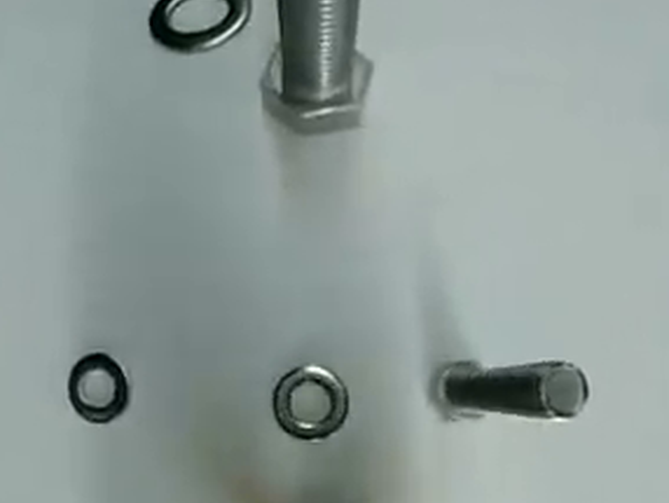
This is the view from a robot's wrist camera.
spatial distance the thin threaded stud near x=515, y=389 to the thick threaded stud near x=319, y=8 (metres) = 0.089
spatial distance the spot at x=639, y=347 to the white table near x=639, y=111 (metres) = 0.089
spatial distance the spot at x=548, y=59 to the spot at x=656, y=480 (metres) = 0.148
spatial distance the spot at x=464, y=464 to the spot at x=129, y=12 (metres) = 0.189
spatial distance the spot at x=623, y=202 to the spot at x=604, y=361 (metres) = 0.054
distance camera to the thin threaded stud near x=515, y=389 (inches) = 3.2
